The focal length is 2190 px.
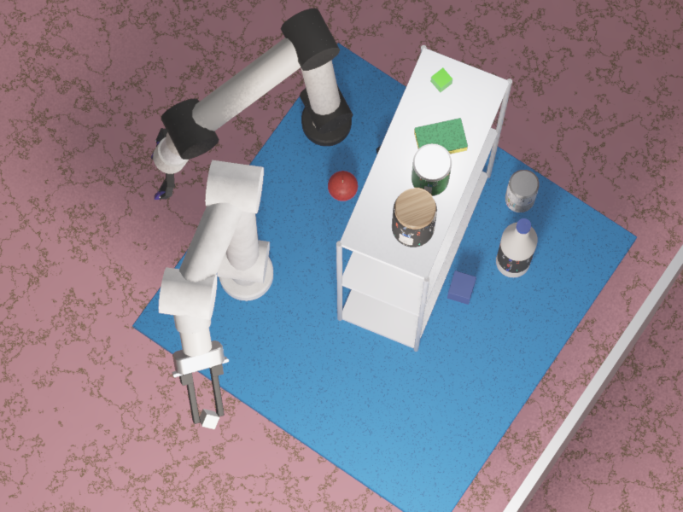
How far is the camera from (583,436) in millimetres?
5367

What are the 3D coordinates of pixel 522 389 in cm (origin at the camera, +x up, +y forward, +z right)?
(-29.1, 476.8, 39.5)

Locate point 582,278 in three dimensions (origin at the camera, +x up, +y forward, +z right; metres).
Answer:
(-0.050, 4.829, 0.532)

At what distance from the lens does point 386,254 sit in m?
4.174

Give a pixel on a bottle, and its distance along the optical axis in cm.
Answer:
(516, 248), 463.0 cm

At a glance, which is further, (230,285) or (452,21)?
(452,21)

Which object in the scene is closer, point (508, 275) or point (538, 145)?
point (508, 275)

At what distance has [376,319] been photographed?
188.75 inches

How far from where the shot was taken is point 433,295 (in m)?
4.807

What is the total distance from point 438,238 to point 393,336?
0.643 m

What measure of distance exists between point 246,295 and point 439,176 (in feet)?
2.708

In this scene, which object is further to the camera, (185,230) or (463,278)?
(185,230)

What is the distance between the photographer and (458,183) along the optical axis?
4.209 m

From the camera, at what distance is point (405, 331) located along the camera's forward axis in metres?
4.788

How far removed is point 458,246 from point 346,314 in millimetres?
295

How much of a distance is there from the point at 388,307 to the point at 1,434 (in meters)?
1.145

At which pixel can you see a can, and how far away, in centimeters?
(522, 190), 475.3 centimeters

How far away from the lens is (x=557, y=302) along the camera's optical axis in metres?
4.816

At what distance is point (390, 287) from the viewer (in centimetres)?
448.5
